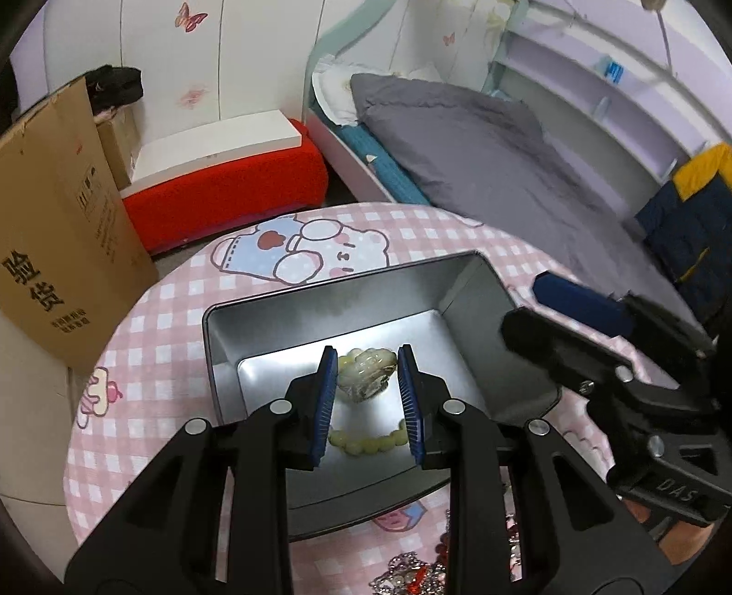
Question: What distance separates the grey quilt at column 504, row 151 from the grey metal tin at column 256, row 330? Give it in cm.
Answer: 106.2

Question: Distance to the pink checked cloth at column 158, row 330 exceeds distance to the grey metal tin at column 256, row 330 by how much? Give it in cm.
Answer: 2.3

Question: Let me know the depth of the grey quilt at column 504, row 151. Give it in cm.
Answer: 85.2

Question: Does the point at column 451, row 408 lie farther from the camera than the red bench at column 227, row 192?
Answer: no

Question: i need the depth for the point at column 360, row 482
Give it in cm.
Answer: 13.3

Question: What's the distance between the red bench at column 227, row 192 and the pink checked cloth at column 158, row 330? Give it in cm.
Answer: 86.9

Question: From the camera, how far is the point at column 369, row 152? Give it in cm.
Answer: 82.0

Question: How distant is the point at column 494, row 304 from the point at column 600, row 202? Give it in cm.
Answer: 123.1

